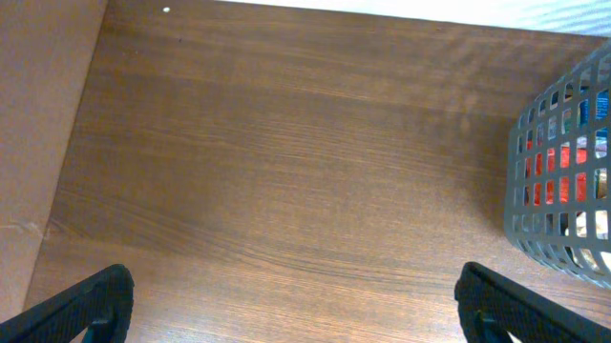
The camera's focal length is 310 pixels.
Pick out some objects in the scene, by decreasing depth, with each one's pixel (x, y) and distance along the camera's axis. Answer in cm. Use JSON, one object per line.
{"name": "brown cardboard box", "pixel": [47, 48], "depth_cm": 44.3}
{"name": "gray plastic basket", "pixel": [558, 203], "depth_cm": 31.3}
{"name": "red package", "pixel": [581, 153], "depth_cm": 29.8}

